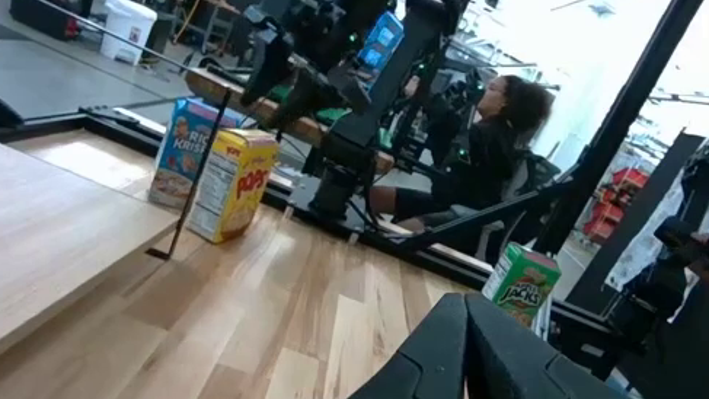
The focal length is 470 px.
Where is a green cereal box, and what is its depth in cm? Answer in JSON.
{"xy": [524, 278], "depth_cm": 66.9}
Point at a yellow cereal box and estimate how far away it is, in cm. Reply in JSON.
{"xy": [236, 172], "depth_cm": 52.6}
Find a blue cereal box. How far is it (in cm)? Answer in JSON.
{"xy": [181, 150], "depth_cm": 55.3}
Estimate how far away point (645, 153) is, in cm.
439.0
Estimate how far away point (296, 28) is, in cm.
49.6
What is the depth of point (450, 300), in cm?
10.0
